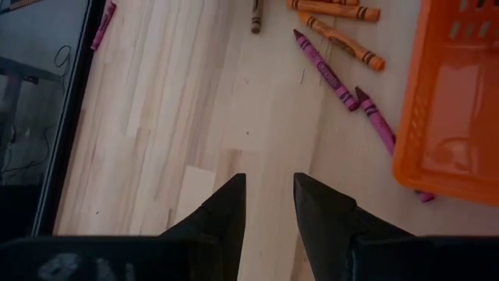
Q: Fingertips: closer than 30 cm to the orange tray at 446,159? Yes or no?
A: Yes.
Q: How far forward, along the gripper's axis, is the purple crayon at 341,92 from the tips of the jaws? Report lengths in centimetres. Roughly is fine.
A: 10 cm more.
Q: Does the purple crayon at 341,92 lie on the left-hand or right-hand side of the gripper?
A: Right for the purple crayon at 341,92.
